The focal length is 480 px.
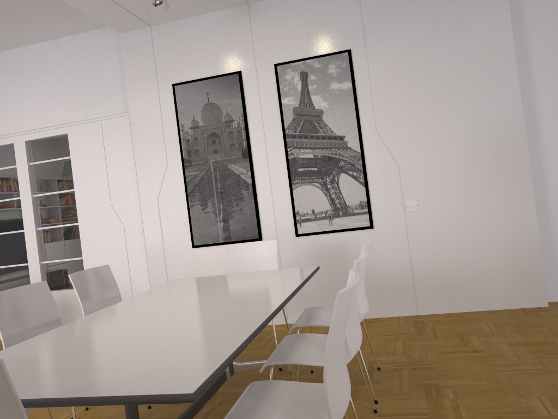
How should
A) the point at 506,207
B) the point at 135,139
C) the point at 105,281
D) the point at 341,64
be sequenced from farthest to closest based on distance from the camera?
the point at 135,139
the point at 341,64
the point at 506,207
the point at 105,281

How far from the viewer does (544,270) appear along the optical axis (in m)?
4.55

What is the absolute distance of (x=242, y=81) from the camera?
5.02 m

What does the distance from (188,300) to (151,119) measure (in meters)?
2.94

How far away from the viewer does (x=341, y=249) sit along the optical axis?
4826mm

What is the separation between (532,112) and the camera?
455 centimetres

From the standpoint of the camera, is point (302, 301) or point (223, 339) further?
point (302, 301)

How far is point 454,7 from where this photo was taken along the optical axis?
14.9 ft

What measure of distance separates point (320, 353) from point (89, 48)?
474 cm

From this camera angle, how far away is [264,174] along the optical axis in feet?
16.4

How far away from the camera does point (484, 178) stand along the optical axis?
14.8ft

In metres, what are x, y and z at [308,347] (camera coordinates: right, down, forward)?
(0.15, 0.77, 2.51)

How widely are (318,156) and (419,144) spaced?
98 cm

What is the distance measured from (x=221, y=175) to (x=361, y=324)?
2.06 m

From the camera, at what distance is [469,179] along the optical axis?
4536 mm

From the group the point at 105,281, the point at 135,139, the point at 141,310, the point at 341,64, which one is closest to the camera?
the point at 141,310

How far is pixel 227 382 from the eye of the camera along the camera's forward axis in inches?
138

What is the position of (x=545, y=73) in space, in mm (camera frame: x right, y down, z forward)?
(2491, -1172, 4521)

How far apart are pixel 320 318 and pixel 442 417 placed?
89cm

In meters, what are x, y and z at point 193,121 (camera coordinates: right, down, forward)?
(-0.91, -0.83, 5.15)

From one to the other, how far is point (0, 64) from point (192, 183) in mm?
2980

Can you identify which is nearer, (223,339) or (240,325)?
(223,339)

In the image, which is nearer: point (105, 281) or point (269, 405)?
point (269, 405)
